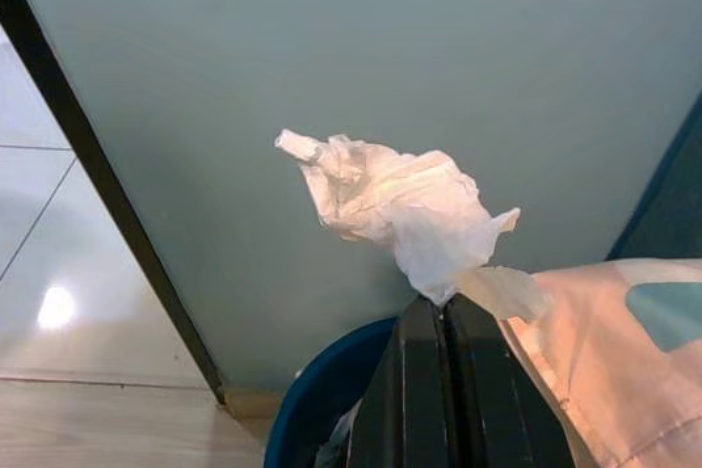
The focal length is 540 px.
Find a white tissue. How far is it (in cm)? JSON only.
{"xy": [413, 205], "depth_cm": 11.9}
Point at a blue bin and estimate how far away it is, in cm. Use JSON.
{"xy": [297, 431], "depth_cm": 54.0}
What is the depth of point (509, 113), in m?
0.381
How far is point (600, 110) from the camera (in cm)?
37.8
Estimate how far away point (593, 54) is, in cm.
34.3
